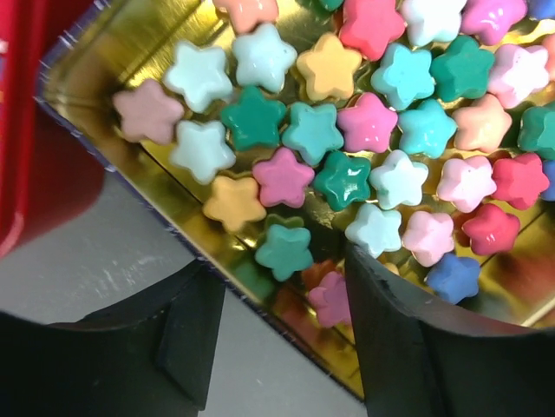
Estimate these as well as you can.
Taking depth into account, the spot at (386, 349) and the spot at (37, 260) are 0.147 m apart.
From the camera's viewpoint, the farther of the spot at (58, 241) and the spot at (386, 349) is the spot at (58, 241).
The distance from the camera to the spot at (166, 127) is 0.116 m.
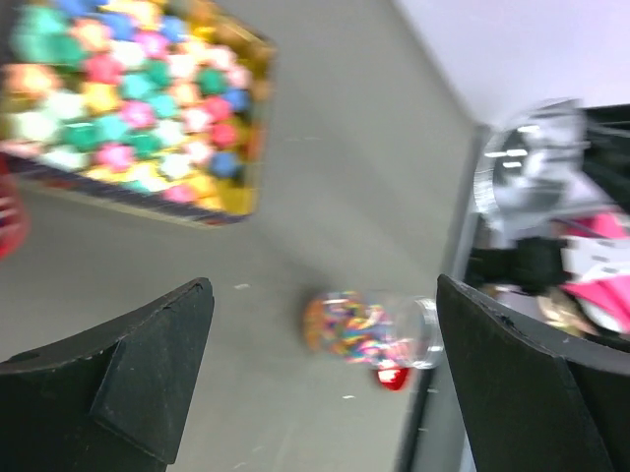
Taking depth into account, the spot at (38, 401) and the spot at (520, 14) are 0.737 m apart.
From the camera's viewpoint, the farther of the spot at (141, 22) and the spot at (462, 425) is the spot at (462, 425).
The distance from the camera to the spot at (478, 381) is 0.107 m.
